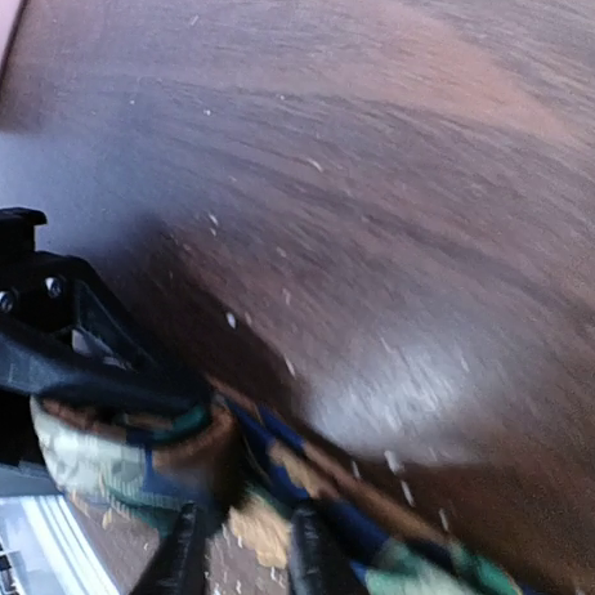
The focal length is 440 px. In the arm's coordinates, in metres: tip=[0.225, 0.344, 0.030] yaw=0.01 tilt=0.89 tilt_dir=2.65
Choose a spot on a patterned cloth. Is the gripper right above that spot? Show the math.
Patterned cloth: at (138, 464)
Spot straight below the gripper: (289, 501)
Error right in the image ≈ -0.015 m
Error up in the image ≈ 0.016 m
Image right, in the arm's axes = (cos(yaw), sin(yaw)) = (cos(0.01), sin(0.01)) = (1.000, 0.010)
Image up, in the arm's axes = (-sin(yaw), cos(yaw)) = (-0.010, 1.000)
Move = error right × image right + error up × image up = -0.015 × (1.000, 0.010) + 0.016 × (-0.010, 1.000) = (-0.015, 0.016) m
New position = tip + move = (0.225, 0.344) + (-0.015, 0.016) = (0.210, 0.360) m
Distance to move = √((-0.015)² + 0.016²) = 0.022 m
Lined up (within 0.02 m)? 0.022 ≥ 0.02, so no
